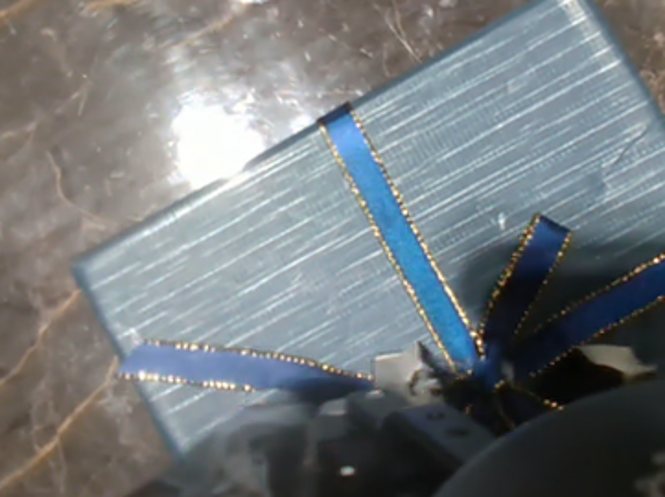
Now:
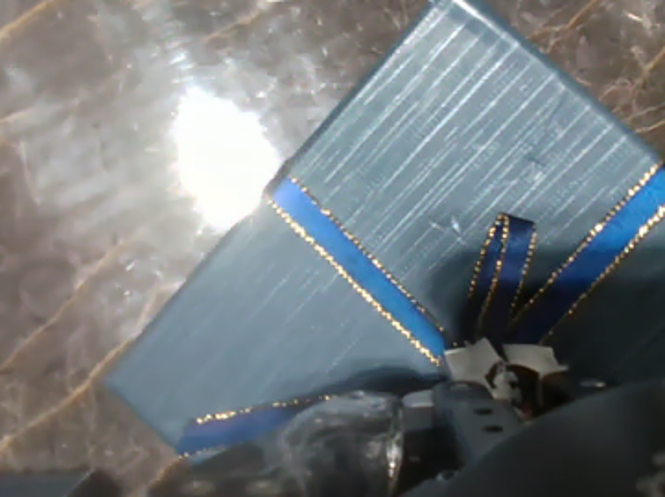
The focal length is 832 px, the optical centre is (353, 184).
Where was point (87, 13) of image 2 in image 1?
[43, 27]
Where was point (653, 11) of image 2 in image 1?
out of view
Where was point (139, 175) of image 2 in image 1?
[105, 204]
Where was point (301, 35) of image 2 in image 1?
[280, 39]
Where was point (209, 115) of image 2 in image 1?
[181, 132]
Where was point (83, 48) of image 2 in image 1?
[39, 65]
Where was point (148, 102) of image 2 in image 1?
[113, 121]
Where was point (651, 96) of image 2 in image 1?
out of view
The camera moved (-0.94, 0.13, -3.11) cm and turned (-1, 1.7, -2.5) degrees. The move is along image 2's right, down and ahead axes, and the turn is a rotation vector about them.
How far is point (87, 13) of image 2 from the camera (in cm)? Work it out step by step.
Match in image 1: (43, 27)
Lens distortion: small
Corrected for the turn = (43, 27) rotated by (1, -1.7, 2.5) degrees = (21, -4)
Parallax in x = 21 - 87 = -66 px
Pixels from centre = 21 - 353 = -332 px
Depth = (focal length · move right - pixels from centre · move ahead) / parallax = (832 · (-0.94) - (-332) · (-3.11)) / (-66) = (-782.08 - 1032.52) / (-66) = -1814.6 / (-66) = 27.5 cm
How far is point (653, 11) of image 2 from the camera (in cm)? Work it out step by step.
Match in image 1: out of view, so can't triangulate
Depth ≈ 27.9 cm
